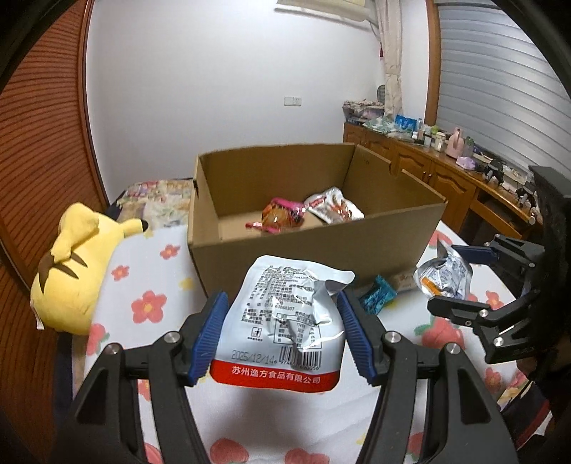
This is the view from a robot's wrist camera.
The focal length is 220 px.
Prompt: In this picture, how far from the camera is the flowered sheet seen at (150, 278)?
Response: Its depth is about 27.1 cm.

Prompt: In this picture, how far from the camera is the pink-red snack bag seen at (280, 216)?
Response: Its depth is about 34.4 cm.

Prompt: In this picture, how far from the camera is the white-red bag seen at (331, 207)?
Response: Its depth is about 39.4 cm.

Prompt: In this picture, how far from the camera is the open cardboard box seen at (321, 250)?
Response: Its depth is about 19.1 cm.

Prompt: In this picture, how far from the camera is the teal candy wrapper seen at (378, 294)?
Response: Its depth is about 24.6 cm.

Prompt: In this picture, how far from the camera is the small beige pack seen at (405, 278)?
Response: Its depth is about 26.6 cm.

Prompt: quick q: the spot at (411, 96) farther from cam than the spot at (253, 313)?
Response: Yes.

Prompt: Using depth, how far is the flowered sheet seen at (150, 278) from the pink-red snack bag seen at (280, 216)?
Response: Approximately 22.3 cm.

